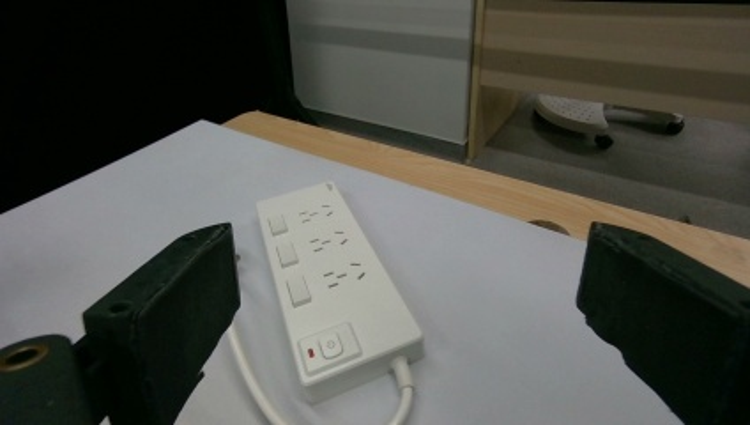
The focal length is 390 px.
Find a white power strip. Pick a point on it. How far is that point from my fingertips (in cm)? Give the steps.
Where the fingertips would meet: at (404, 234), depth ≈ 11.2 cm
White power strip: at (352, 328), depth ≈ 26.6 cm
Forward = object depth − fingertip depth = 26.6 − 11.2 = 15.4 cm
Right of the fingertips ≈ -2.4 cm
Down from the fingertips ≈ 7.4 cm
Total distance = √(forward² + right² + down²) = √(15.4² + (-2.4)² + 7.4²) = 17.3 cm
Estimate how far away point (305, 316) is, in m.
0.28
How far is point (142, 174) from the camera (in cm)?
51.5
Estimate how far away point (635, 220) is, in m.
0.39
